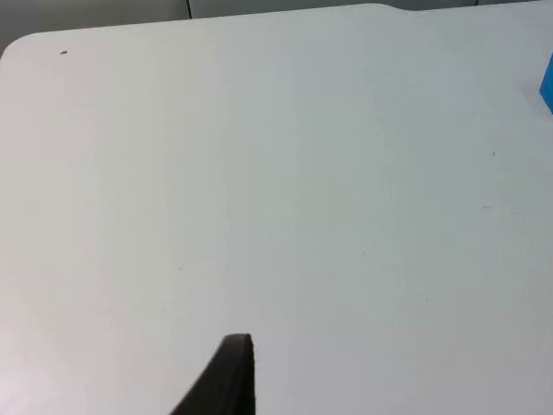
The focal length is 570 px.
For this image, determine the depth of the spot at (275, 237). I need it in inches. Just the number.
20.2
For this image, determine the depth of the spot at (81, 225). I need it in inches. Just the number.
21.1
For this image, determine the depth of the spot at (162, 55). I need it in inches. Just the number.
28.3
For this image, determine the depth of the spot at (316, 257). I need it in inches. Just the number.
19.4
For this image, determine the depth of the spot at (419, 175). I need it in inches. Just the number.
21.7
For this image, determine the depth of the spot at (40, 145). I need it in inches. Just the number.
24.3
